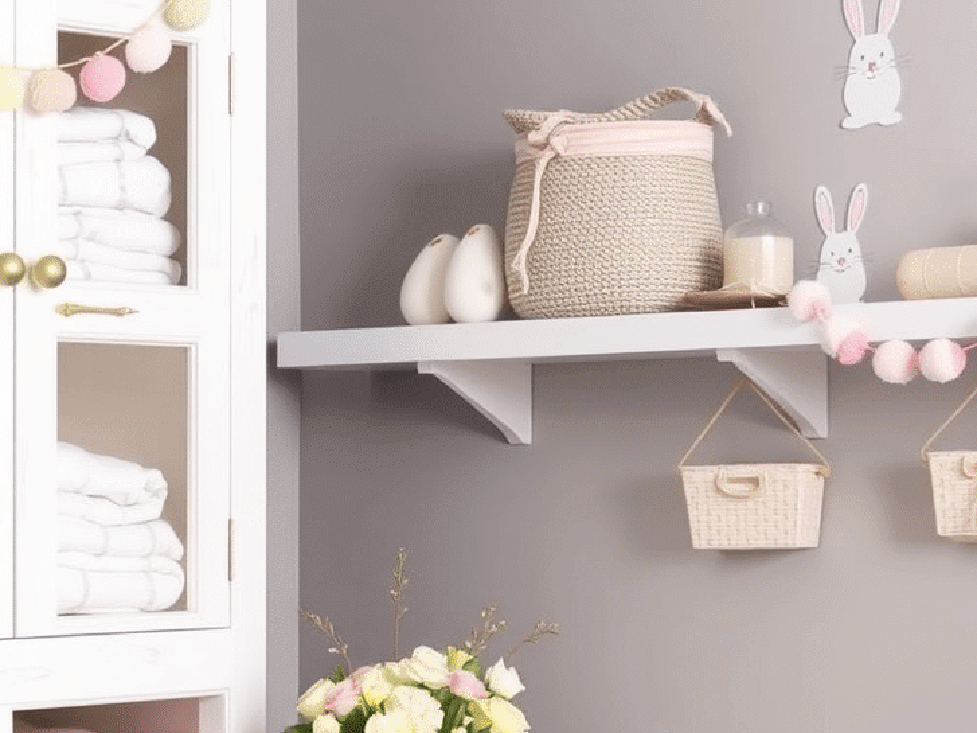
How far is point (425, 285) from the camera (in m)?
3.061
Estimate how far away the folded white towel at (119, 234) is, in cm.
276.8
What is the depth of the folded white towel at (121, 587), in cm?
278.1
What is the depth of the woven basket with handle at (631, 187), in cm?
285.3
